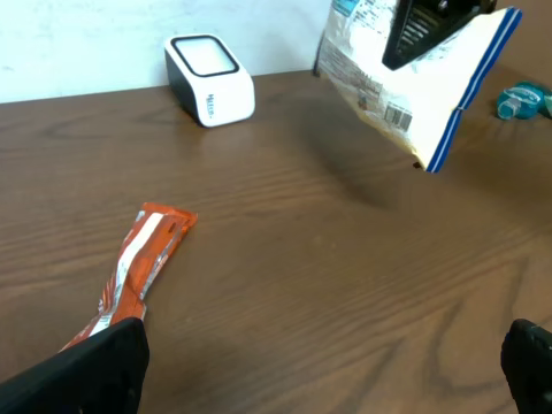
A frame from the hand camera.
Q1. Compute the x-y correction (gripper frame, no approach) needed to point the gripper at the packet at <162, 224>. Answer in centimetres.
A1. Left: 15.2 cm, down: 9.9 cm.

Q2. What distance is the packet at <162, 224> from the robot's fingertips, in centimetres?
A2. Around 30.1 cm.

